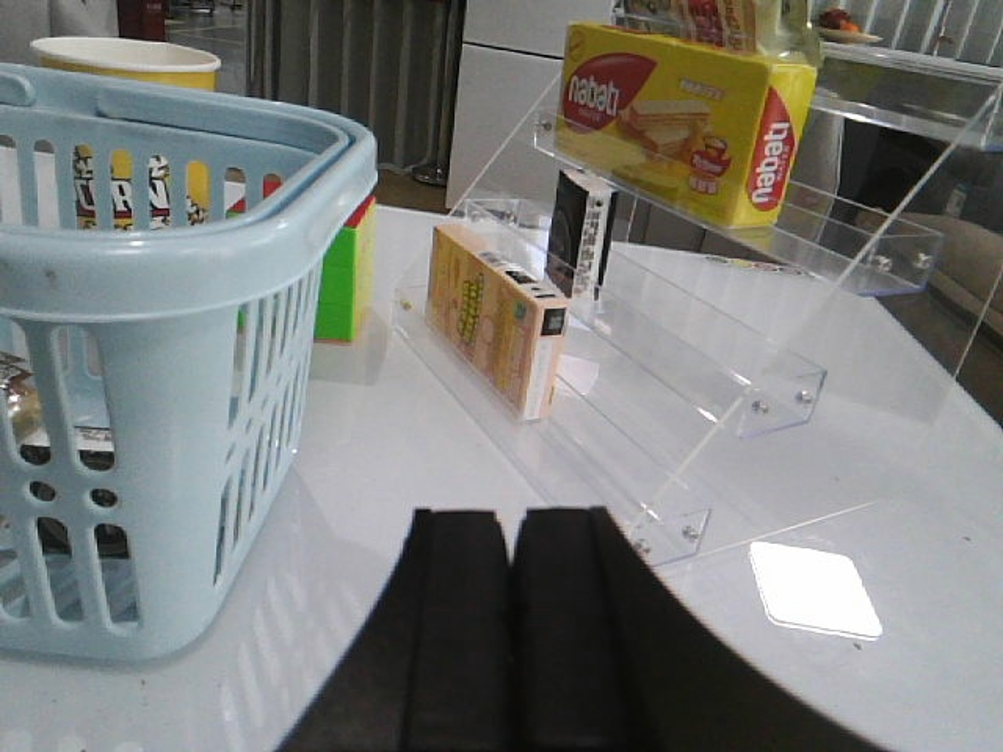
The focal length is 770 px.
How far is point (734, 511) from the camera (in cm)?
44.9
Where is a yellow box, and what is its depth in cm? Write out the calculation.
Position in the image: (695, 124)
Endpoints: (663, 199), (694, 44)
Size in the image = √((694 − 663)² + (199 − 44)²) = 158 px
Real size ≈ 9.0 cm
Distance from the camera = focal length × real size ÷ size in the image = 770 × 9.0 ÷ 158 = 43.9 cm
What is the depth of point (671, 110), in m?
0.471
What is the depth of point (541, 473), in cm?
45.8
